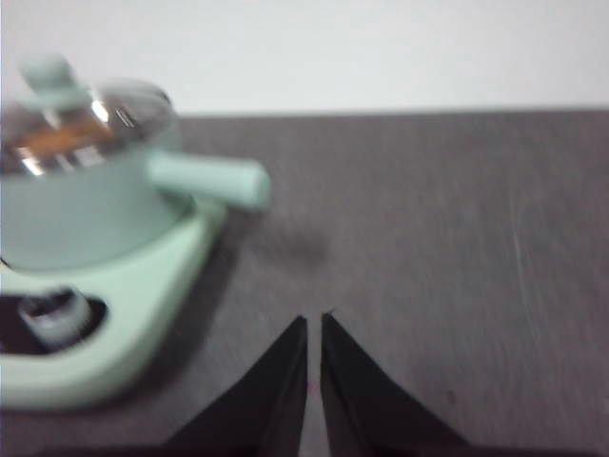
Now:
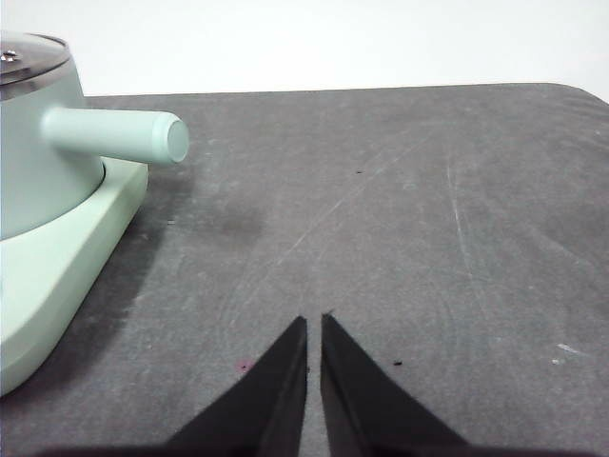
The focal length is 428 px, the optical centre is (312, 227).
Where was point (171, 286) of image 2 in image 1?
[246, 305]
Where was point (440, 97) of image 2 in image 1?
[507, 120]
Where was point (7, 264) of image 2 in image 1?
[116, 284]
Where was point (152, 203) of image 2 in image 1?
[229, 225]
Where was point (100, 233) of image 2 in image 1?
[189, 258]
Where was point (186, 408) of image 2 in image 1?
hidden
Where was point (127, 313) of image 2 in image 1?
[208, 329]
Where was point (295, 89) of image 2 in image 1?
[360, 111]
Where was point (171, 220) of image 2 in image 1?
[246, 243]
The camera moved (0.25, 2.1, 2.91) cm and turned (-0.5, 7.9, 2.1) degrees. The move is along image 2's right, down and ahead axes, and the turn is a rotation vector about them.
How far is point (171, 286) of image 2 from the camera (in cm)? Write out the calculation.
In image 1: (246, 305)
Lens distortion: small
Corrected for the turn = (246, 305) rotated by (0.5, -7.9, -2.1) degrees = (187, 307)
Shift in y = 307 − 286 = 21 px
Pixels from centre = 307 − 227 = 80 px
Depth = (focal length × move down − pixels from centre × move ahead) ÷ shift = (428 × 2.1 − 80 × 2.91) ÷ 21 = (898.8 − 232.8) ÷ 21 = 666 ÷ 21 = 31.7 cm
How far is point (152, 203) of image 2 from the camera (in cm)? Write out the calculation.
In image 1: (229, 225)
Lens distortion: small
Corrected for the turn = (229, 225) rotated by (0.5, -7.9, -2.1) degrees = (166, 225)
Shift in y = 225 − 203 = 22 px
Pixels from centre = 225 − 227 = -2 px
Depth = (focal length × move down − pixels from centre × move ahead) ÷ shift = (428 × 2.1 − (-2) × 2.91) ÷ 22 = (898.8 − (-5.82)) ÷ 22 = 904.62 ÷ 22 = 41.1 cm
